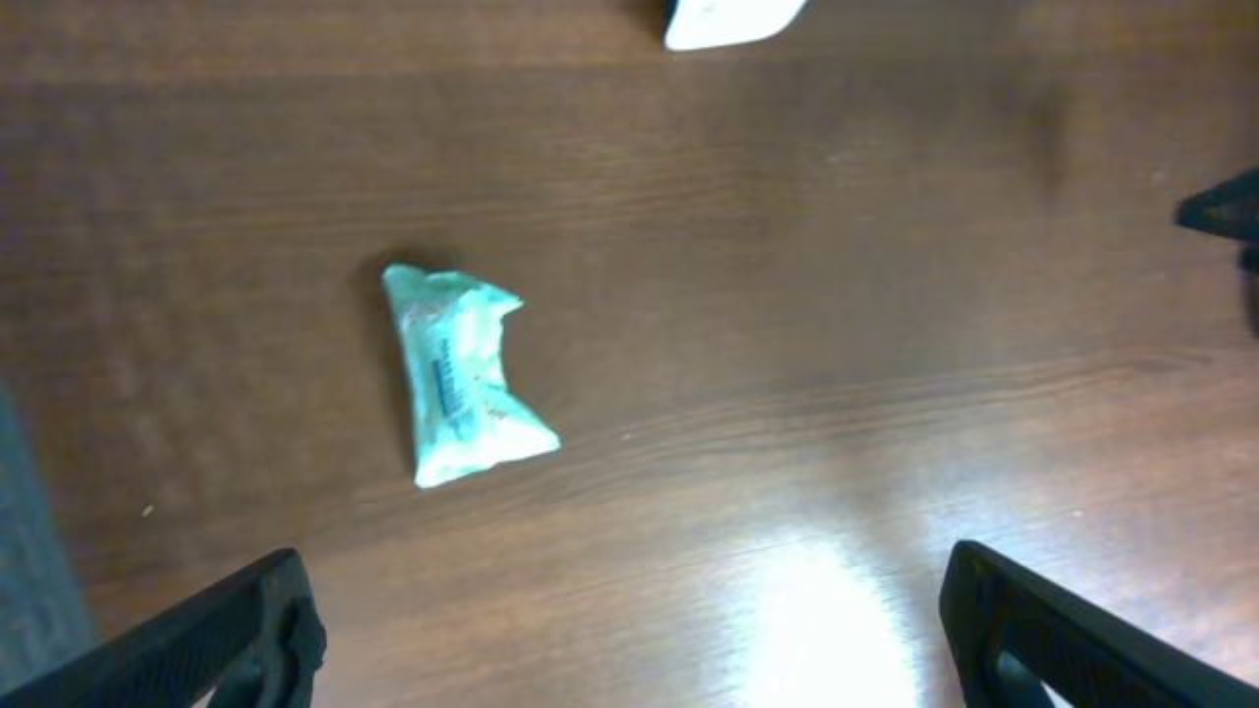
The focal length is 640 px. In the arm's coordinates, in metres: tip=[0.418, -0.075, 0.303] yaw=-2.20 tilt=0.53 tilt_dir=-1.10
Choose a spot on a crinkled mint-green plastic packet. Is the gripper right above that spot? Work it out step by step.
Crinkled mint-green plastic packet: at (479, 431)
Going straight down, the gripper lands at: (505, 419)
Gap right in the picture ≈ -0.014 m
Gap up in the picture ≈ -0.006 m
Picture right, in the arm's axes = (cos(yaw), sin(yaw)) = (cos(-2.20), sin(-2.20)) = (-0.589, -0.808)
Picture up, in the arm's axes = (-sin(yaw), cos(yaw)) = (0.808, -0.589)
Move = gap right * picture right + gap up * picture up = -0.014 * (-0.589, -0.808) + (-0.006) * (0.808, -0.589) = (0.003, 0.015) m
New position = tip + move = (0.418, -0.075) + (0.003, 0.015) = (0.421, -0.060) m
Length of the move = sqrt(0.003^2 + 0.015^2) = 0.015 m
Lined up (within 0.02 m)? 0.015 < 0.02, so yes
